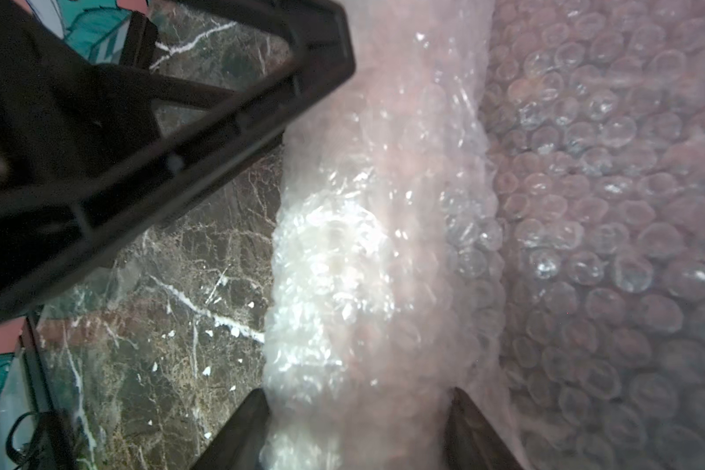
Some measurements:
alignment offset from the tool axis to the bubble wrap at x=632, y=102	right 9.0cm, up 7.9cm
camera depth of the bubble wrap at x=632, y=102	9.7cm
